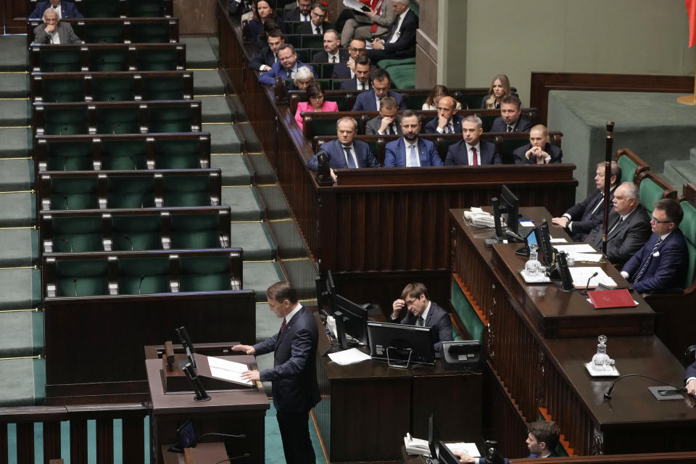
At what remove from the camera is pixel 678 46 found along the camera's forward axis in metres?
17.6

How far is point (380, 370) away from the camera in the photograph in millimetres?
10984

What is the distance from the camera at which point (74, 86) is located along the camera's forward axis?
59.4ft

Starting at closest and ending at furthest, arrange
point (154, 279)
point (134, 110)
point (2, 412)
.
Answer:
point (2, 412) → point (154, 279) → point (134, 110)

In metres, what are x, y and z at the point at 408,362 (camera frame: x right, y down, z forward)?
(0.29, 0.62, 11.02)

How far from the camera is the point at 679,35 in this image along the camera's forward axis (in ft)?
57.6

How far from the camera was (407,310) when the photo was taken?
12.0 meters

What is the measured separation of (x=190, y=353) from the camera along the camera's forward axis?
30.8 ft

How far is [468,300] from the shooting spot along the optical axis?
12.3m

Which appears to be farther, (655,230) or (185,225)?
(185,225)

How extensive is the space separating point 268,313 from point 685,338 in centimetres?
374

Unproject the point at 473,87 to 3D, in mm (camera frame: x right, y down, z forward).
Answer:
(972, -1124, 18078)

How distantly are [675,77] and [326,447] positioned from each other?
7151mm

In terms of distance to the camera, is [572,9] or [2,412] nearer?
[2,412]

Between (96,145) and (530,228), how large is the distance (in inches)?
194

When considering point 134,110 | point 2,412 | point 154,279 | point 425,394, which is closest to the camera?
point 2,412

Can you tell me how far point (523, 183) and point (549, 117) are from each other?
3.59m

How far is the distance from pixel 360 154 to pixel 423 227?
2.42 ft

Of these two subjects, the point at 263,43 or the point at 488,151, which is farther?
the point at 263,43

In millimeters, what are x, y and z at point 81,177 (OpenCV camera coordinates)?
(-1706, -351, 14891)

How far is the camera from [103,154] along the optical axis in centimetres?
1605

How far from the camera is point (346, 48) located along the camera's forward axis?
19.5m

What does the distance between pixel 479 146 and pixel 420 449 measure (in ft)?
17.3
